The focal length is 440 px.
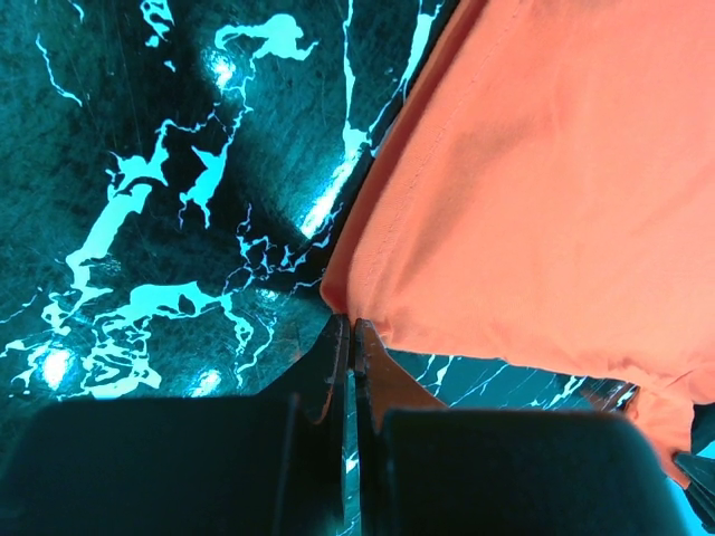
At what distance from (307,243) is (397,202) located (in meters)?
0.031

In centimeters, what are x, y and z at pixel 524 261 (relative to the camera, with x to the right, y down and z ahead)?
(7.3, -0.5, 19.3)

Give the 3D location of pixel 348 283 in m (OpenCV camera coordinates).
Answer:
(-0.004, 0.004, 0.147)

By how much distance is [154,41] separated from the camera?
92 mm

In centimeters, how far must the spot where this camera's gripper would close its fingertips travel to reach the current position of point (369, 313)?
1.3

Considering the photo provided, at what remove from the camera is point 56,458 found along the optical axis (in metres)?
0.031

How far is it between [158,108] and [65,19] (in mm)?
22

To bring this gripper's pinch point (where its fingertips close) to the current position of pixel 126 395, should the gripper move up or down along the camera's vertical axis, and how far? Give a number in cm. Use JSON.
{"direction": "down", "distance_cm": 2.1}

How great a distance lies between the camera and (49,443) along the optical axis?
3.1 centimetres

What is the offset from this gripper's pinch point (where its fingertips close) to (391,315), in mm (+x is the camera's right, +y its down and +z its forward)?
(14, -2, 20)

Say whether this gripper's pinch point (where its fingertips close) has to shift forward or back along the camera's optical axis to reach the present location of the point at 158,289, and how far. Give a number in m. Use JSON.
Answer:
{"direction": "back", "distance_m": 0.024}

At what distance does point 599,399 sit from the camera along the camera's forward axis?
363 millimetres

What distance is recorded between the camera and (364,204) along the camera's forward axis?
137 mm

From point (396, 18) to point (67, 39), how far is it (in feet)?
0.246

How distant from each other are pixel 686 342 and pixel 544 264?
0.769ft

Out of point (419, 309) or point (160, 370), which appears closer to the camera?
point (160, 370)

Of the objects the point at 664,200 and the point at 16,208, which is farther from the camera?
the point at 664,200

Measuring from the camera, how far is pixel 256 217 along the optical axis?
4.96 inches

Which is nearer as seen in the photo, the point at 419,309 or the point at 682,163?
the point at 419,309

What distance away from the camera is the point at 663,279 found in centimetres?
26.8

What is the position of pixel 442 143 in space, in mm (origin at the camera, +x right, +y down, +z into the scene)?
(26, -40, 136)

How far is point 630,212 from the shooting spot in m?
0.211

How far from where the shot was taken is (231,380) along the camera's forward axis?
159 mm

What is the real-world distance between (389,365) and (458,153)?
7.7 cm

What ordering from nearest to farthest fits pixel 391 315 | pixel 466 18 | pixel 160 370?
pixel 466 18, pixel 160 370, pixel 391 315

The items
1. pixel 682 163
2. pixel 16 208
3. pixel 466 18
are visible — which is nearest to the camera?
pixel 16 208

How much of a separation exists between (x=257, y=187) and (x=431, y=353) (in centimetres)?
11.6
